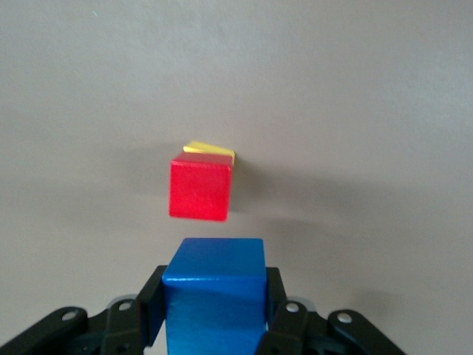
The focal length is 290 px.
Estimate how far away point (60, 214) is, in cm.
34.5
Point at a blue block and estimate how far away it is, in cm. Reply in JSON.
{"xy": [214, 277], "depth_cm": 13.3}
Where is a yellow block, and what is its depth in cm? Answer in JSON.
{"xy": [193, 147], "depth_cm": 28.4}
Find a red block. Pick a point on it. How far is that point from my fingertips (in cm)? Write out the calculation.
Where the fingertips would meet: pixel (219, 282), depth ~ 16.4 cm
Red block: pixel (201, 177), depth ~ 22.8 cm
Forward = object depth - fingertip depth = 22.8 - 16.4 = 6.4 cm
Right of the fingertips ~ -1.9 cm
Down from the fingertips ~ -6.1 cm
Straight-line distance = sqrt(forward**2 + right**2 + down**2) = sqrt(6.4**2 + (-1.9)**2 + (-6.1)**2) = 9.0 cm
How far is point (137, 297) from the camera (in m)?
0.123
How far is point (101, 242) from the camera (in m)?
0.354
